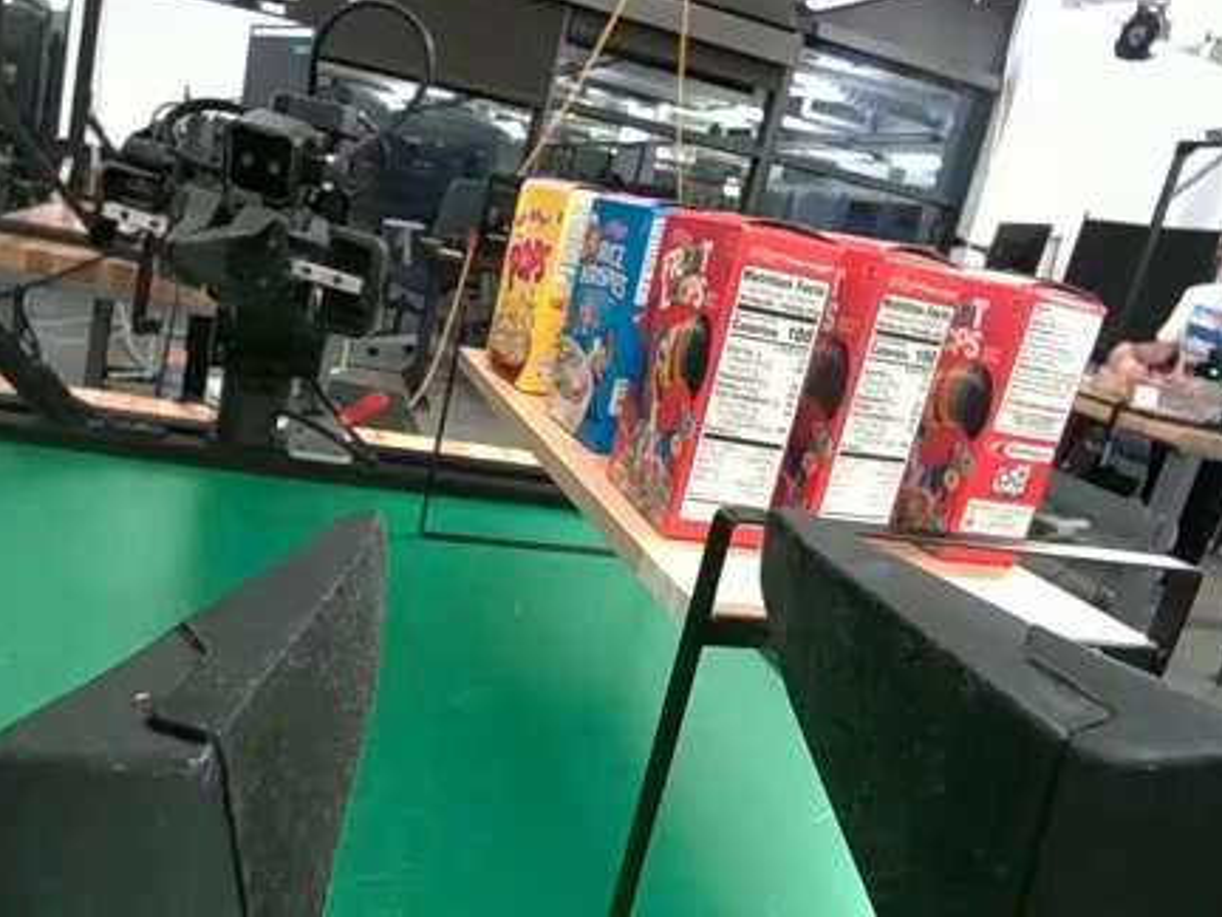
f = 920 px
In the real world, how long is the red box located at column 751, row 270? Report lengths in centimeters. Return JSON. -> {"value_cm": 12.0}
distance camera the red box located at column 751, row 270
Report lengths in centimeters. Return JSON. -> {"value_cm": 32.8}
